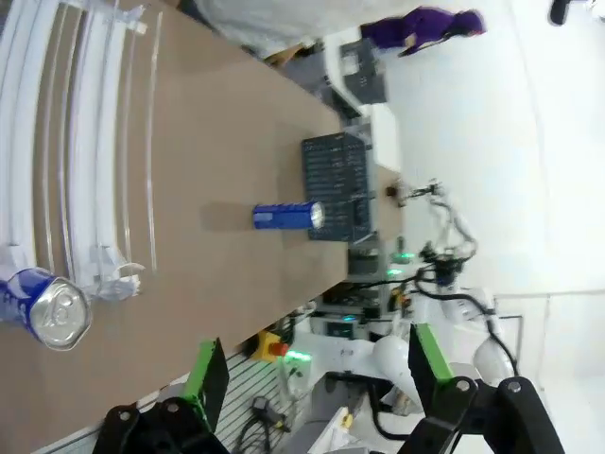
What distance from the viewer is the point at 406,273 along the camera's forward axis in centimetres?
292.0

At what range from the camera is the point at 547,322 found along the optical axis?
141.71 inches

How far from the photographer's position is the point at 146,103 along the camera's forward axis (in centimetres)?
41.8

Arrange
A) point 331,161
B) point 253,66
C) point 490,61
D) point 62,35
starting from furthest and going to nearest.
point 490,61, point 331,161, point 253,66, point 62,35

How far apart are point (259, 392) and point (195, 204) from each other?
648 mm

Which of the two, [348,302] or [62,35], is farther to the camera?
[348,302]

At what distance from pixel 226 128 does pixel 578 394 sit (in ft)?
16.237

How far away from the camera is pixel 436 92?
12.562 ft

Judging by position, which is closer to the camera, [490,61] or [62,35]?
[62,35]

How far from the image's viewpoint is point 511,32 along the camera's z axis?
10.775ft

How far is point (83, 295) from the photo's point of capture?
21.1 cm

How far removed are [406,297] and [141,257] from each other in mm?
2854

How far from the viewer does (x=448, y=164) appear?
391.9cm

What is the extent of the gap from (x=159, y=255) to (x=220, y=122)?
0.891 ft

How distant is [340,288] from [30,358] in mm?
3002

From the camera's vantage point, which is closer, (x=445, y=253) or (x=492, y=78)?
(x=445, y=253)

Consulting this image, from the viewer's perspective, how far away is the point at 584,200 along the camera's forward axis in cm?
321.6

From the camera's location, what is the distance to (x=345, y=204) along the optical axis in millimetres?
826

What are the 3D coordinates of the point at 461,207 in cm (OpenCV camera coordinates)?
(188.7, -46.0, 393.5)

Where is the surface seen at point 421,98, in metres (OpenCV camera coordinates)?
(1.419, -1.853, 3.921)

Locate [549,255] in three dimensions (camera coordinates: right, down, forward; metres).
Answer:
(2.975, 0.138, 3.513)

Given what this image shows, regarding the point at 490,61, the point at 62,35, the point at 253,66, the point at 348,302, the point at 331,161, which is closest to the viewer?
the point at 62,35

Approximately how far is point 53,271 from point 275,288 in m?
0.512
